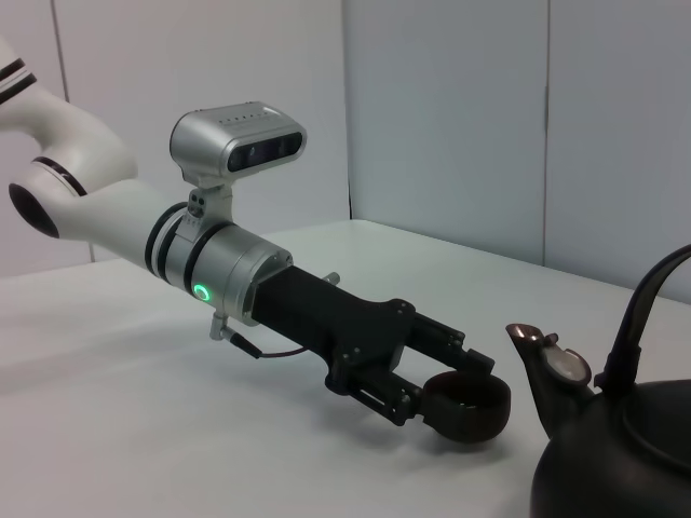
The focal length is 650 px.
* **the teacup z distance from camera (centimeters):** 37
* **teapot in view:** Yes.
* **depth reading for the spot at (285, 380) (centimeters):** 49
